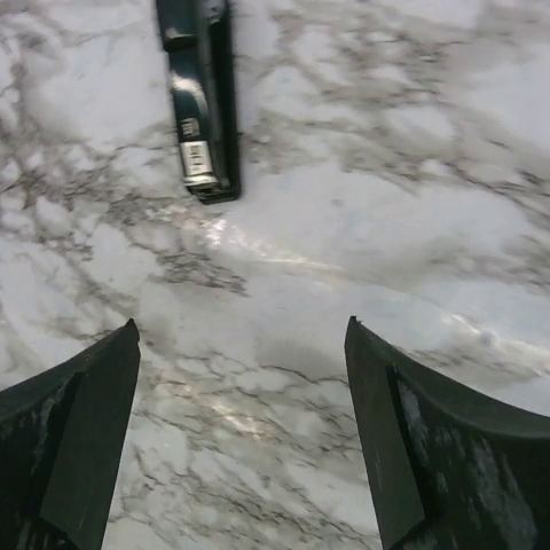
distance gripper fingertips→the stapler located at <194, 25>?
A: 0.041 m
B: 0.118 m
C: 0.070 m
D: 0.199 m
D
